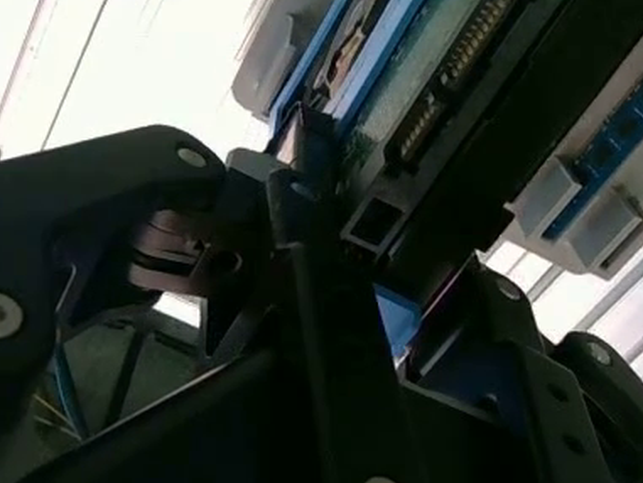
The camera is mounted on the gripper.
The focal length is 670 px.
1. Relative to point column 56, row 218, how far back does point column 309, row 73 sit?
Point column 309, row 73 is farther by 132 mm.
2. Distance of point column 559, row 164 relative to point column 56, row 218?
I'd say 265 mm.
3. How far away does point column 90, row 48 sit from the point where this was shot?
It's about 292 mm away.
